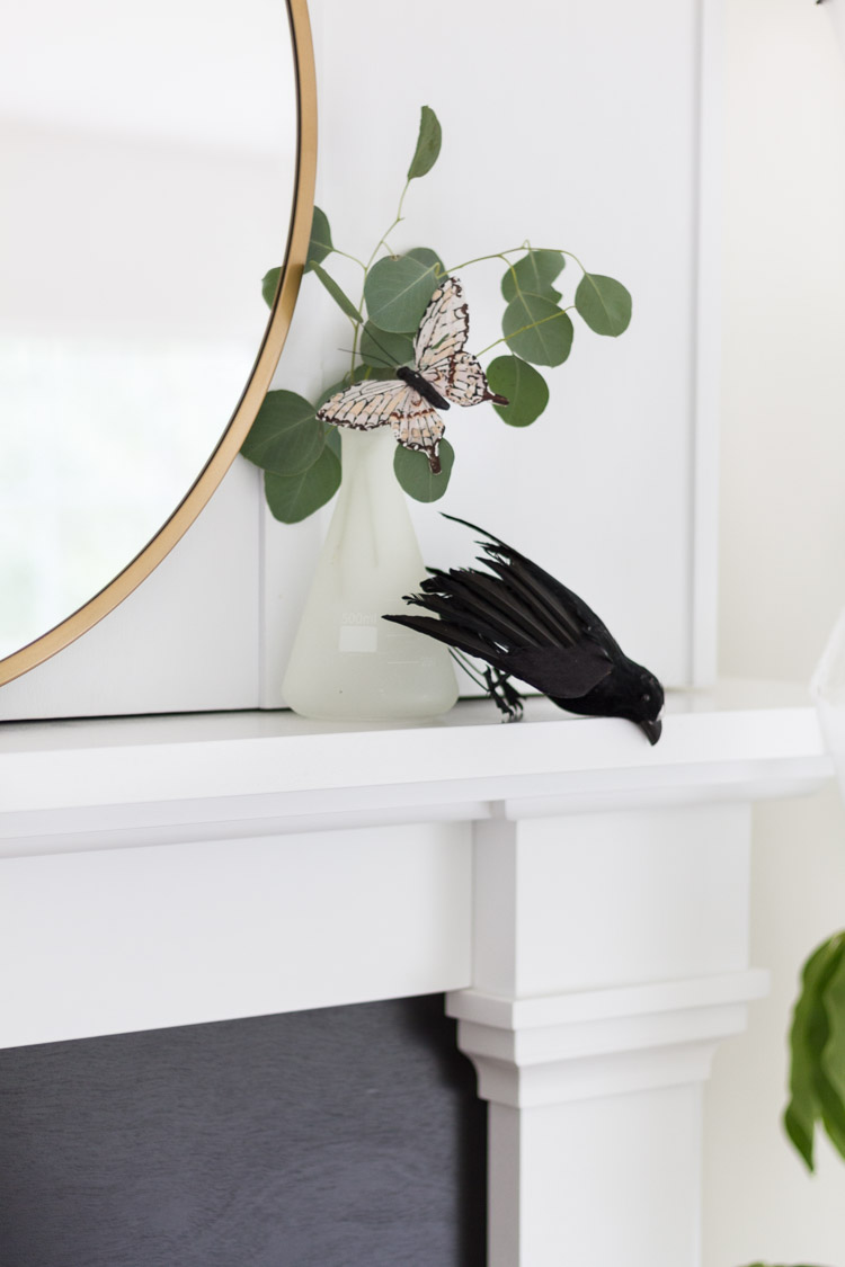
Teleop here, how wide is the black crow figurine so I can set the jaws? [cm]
Around 8.5 centimetres

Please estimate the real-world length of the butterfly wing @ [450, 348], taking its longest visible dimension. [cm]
Around 7.6 centimetres

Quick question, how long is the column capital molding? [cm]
Around 20.9 centimetres

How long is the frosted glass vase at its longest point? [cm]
Around 18.7 centimetres

